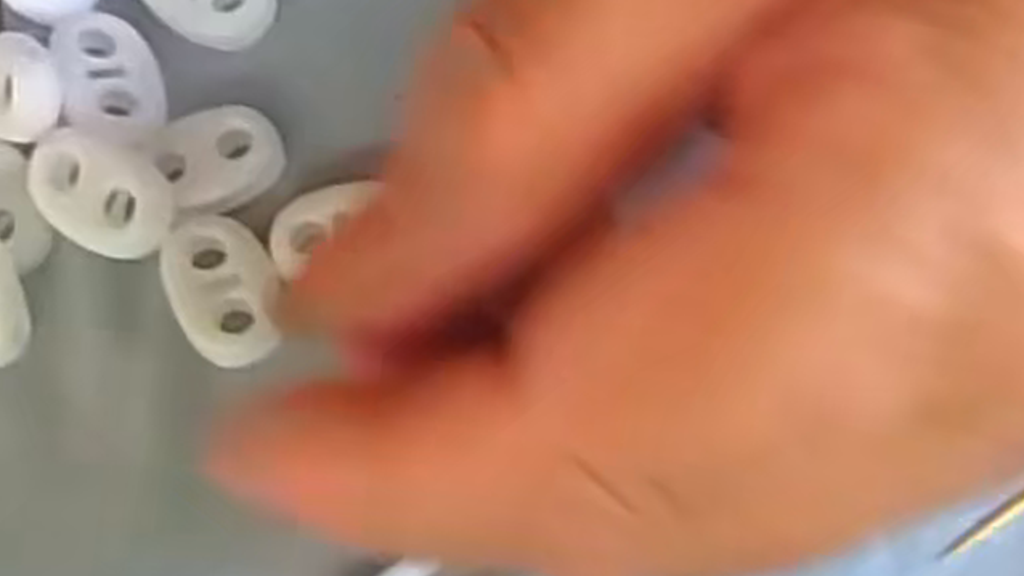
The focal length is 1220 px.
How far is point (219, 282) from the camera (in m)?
0.169
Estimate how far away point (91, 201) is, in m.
0.168
